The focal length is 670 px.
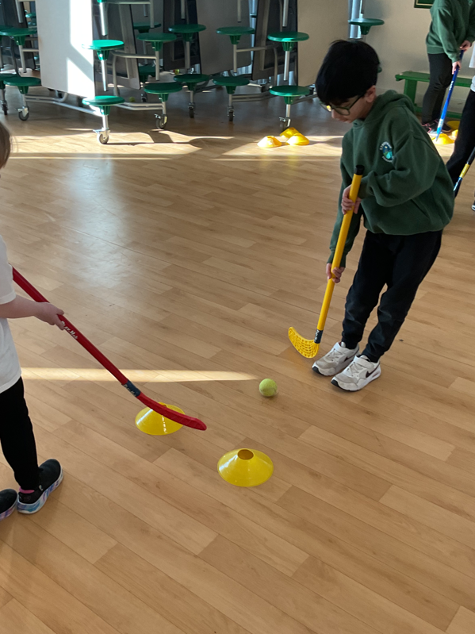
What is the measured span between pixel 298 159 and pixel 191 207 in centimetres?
112

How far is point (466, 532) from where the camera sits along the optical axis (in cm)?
172

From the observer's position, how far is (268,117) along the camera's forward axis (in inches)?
214

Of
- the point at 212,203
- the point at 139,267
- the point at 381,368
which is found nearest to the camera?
the point at 381,368

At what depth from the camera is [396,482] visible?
6.15 ft

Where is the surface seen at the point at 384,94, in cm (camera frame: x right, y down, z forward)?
(40, -60, 184)

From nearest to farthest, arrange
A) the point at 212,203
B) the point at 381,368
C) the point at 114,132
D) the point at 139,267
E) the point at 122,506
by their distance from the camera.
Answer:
the point at 122,506 < the point at 381,368 < the point at 139,267 < the point at 212,203 < the point at 114,132

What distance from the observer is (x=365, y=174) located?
6.40 feet

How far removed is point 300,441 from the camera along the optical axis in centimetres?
202

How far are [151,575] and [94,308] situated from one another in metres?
1.38

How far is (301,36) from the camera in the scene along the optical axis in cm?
495

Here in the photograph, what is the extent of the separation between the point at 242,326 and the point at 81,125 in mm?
3301

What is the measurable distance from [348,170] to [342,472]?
2.89ft

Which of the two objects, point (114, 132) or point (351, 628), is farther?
point (114, 132)

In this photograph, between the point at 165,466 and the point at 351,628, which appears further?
the point at 165,466

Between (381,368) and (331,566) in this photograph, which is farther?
(381,368)

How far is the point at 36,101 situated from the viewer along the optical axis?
567cm

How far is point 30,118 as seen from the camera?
17.8 ft

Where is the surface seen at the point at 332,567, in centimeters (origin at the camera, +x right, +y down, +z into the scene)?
(23, 61, 161)

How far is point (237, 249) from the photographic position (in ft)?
10.7

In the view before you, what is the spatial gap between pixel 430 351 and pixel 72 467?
4.43ft

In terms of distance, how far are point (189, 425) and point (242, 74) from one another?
14.2ft

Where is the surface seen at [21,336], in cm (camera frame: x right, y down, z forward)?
(-83, 7, 254)
